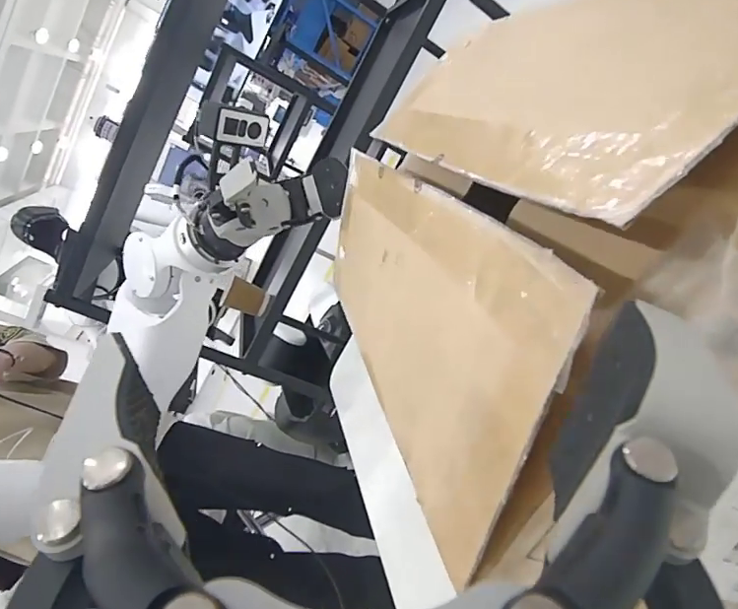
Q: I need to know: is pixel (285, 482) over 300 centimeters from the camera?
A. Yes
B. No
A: B
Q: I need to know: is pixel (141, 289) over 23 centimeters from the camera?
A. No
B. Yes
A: B
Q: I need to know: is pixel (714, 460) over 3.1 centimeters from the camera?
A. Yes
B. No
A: A
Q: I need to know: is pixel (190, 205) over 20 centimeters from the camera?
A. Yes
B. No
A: A
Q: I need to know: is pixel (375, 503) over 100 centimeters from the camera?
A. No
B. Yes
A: A
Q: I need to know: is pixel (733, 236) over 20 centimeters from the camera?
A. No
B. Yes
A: A
